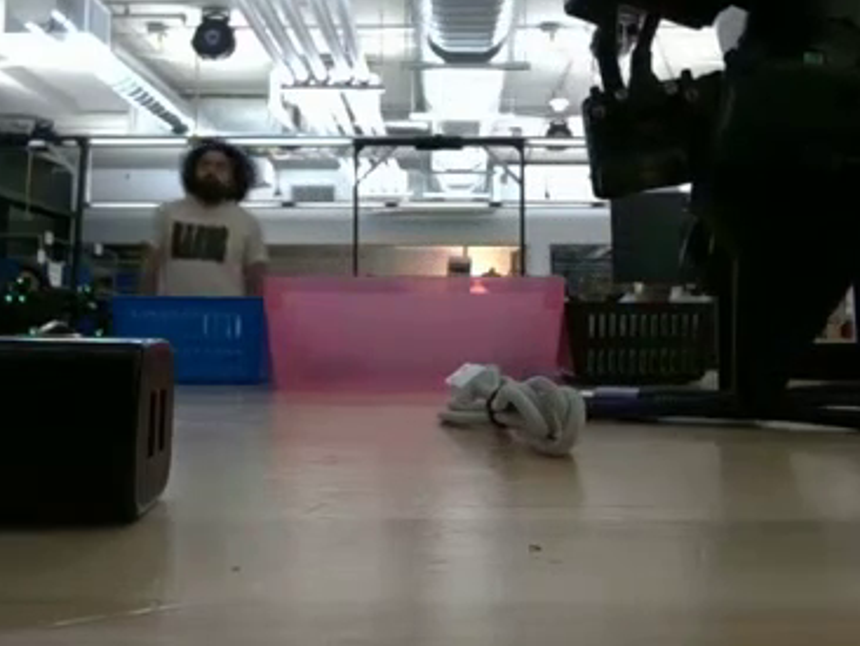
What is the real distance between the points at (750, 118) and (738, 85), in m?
0.013
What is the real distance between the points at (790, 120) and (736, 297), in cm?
7.3
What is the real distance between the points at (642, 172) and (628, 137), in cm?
2.7
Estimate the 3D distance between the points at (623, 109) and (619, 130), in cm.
1.4
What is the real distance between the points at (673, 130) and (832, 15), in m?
0.075
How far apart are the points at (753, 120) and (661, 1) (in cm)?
11.2
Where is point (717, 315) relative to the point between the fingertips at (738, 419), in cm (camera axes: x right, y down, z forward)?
0.4, -3.6, 3.4
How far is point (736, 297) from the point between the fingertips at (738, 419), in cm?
5.0
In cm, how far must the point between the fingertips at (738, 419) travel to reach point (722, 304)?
5.3
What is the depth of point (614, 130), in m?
0.304
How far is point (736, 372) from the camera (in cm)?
27.0
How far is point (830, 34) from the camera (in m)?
0.294
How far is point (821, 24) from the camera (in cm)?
29.6
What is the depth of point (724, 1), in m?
0.319
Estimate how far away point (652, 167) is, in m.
0.320
